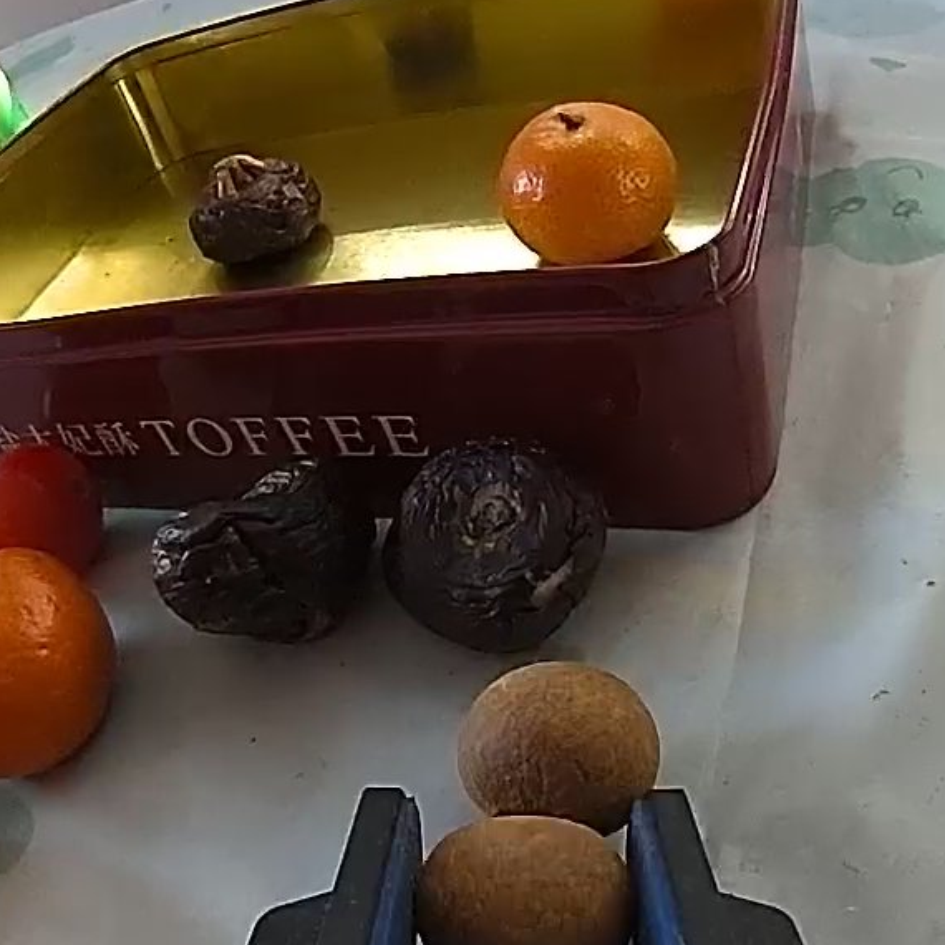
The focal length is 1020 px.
In a mirrored copy of the camera image, which side of the wrinkled dark fruit @ 501,536 would the cherry tomato @ 30,499 appear on: left or right? Format: JSON

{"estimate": "right"}

For a viewer looking at a mirror reflection of this photo, which item sits on the right-hand side, the cherry tomato @ 30,499 or the wrinkled dark fruit @ 501,536? Format: JSON

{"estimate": "the cherry tomato"}

Which would a tape measure from the camera show a smaller reading for, the cherry tomato @ 30,499 or the small brown fruit @ 519,902? Format: JSON

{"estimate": "the small brown fruit"}

